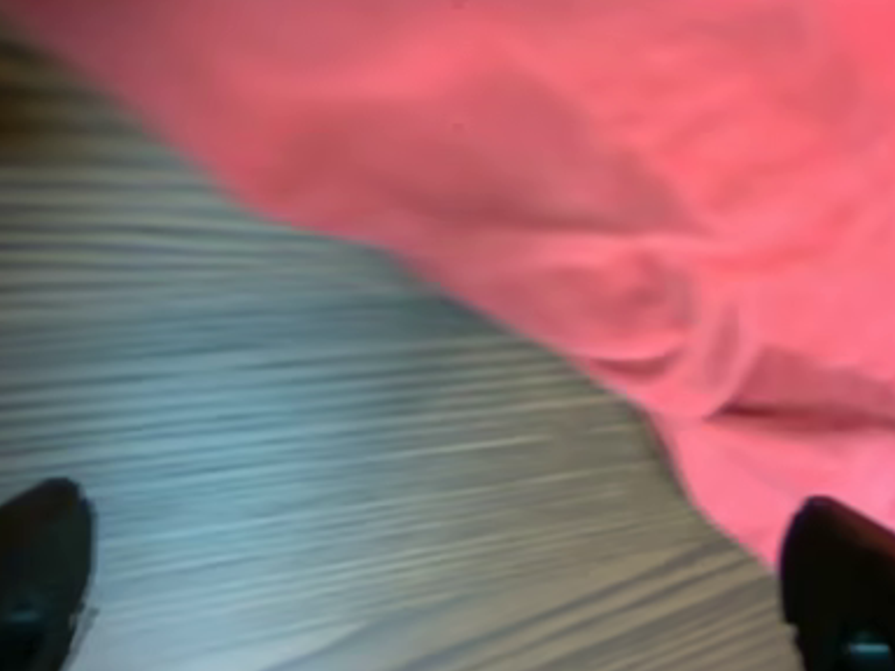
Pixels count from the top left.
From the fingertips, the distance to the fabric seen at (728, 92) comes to 12.6 cm.
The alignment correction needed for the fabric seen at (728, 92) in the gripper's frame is 6.6 cm right and 3.0 cm up.
